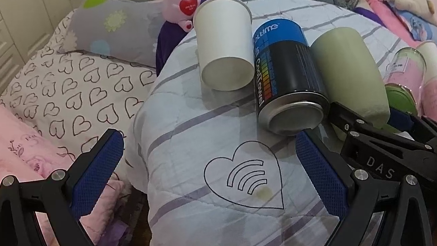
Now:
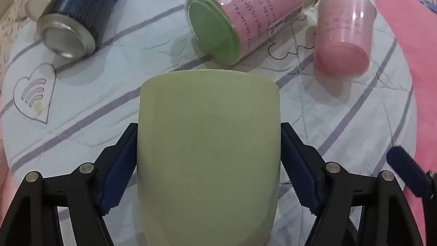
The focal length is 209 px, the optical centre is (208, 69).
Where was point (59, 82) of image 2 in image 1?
[283, 162]
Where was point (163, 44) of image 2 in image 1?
hidden
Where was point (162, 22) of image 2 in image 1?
hidden
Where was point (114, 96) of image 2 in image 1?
hidden
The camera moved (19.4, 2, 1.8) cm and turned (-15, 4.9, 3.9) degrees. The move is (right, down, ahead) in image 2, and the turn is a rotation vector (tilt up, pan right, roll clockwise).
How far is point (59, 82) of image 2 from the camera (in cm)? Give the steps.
Same point in image 1: (283, 162)
Lens distortion: too large to triangulate
Depth: about 16.1 cm
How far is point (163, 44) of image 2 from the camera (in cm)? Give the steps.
Same point in image 1: hidden, so can't triangulate
Depth: about 18.9 cm
